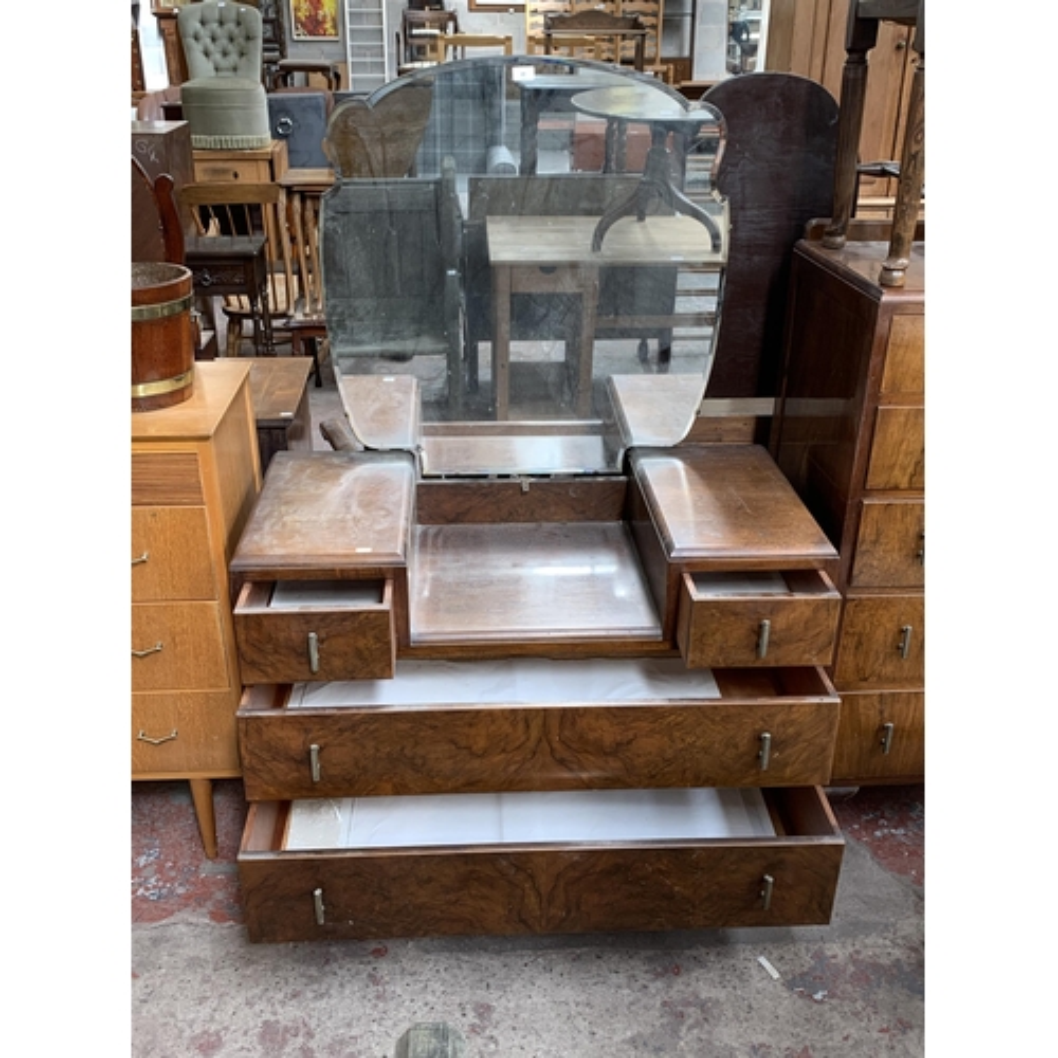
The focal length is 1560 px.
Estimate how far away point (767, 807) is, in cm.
328.6
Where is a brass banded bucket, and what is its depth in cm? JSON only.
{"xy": [161, 337], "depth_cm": 308.1}
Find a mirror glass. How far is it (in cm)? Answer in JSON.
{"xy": [523, 265], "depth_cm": 327.9}
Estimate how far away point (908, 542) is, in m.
3.284
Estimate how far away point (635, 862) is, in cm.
305.0
